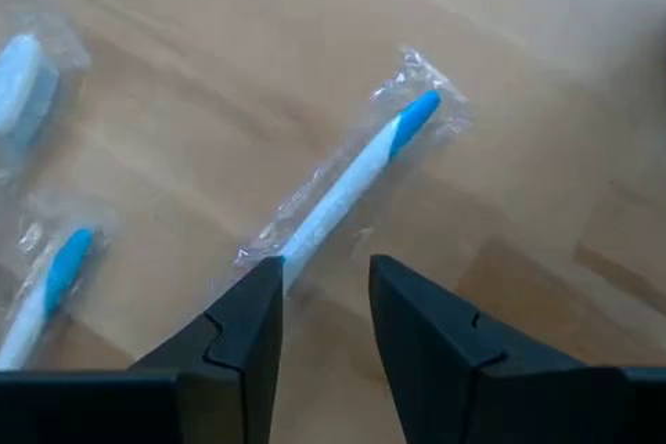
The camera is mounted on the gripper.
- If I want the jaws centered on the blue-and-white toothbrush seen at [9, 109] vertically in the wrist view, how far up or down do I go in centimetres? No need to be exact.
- up: 3 centimeters
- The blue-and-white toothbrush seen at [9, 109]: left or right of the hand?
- left
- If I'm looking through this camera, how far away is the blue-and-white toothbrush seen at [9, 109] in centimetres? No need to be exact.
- 12 centimeters
